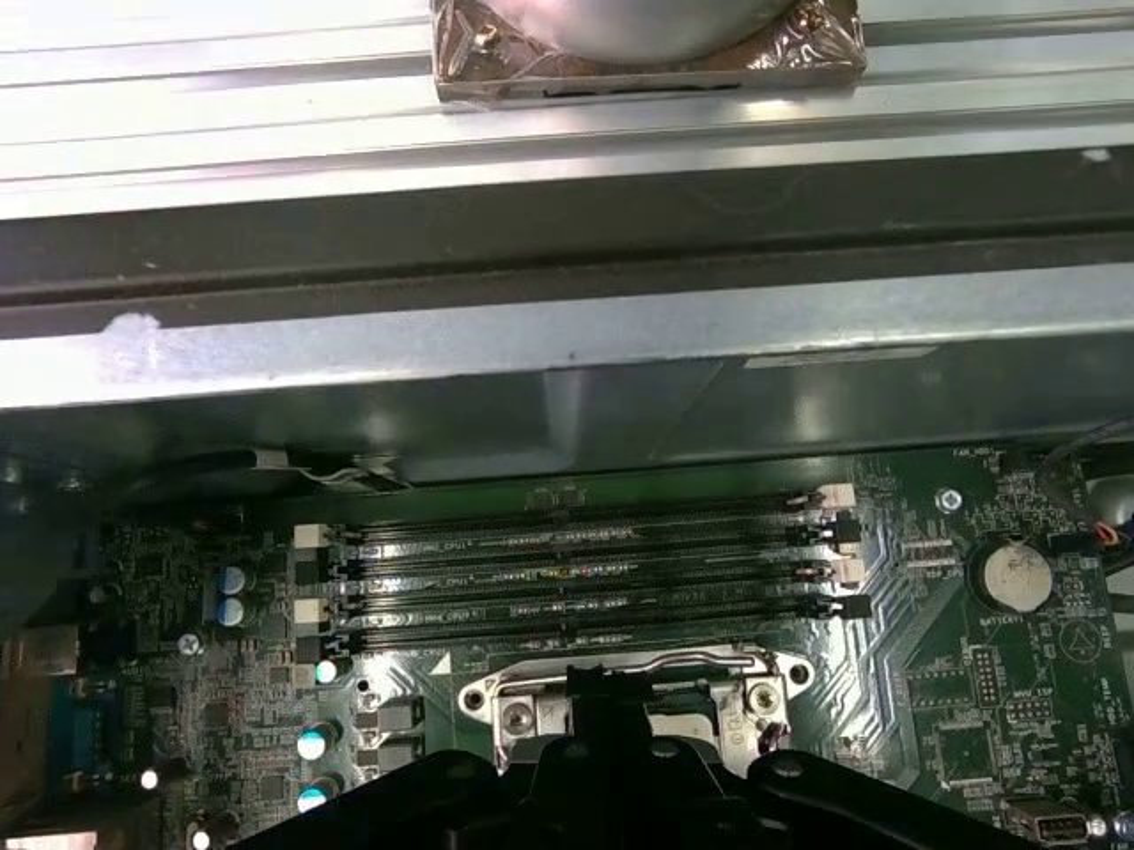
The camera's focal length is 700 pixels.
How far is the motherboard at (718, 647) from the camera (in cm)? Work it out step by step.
Actual size ≈ 29.6 cm
Edges: (96, 650), (1116, 646)
Size in pixels = √((1116 − 96)² + (650 − 646)²) = 1020 px
Depth = focal length × actual size / size in pixels = 700 × 29.6 / 1020 = 20.3 cm
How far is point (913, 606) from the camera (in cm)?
20.9
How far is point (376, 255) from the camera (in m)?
0.067
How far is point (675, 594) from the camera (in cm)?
20.8
